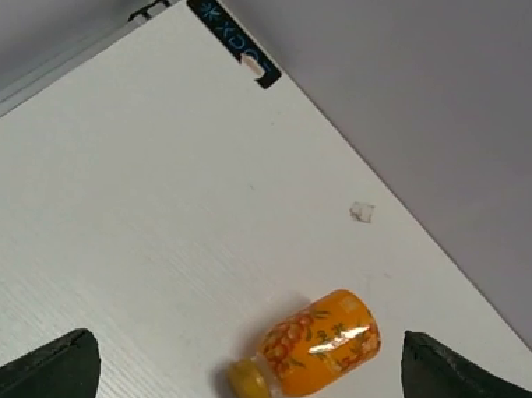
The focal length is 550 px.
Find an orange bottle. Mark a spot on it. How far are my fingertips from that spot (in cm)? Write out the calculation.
Where the fingertips would meet: pixel (247, 343), depth ≈ 14.9 cm
Orange bottle: pixel (328, 338), depth ≈ 41.4 cm
Ahead = object depth - fingertip depth = 41.4 - 14.9 = 26.5 cm
Right of the fingertips ≈ 5.2 cm
Down from the fingertips ≈ 2.6 cm
Straight-line distance = √(ahead² + right² + down²) = √(26.5² + 5.2² + 2.6²) = 27.1 cm
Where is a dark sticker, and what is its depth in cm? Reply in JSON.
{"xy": [211, 11], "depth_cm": 52.3}
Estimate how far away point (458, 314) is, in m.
0.581
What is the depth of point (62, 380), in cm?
12.4
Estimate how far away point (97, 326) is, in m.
0.399
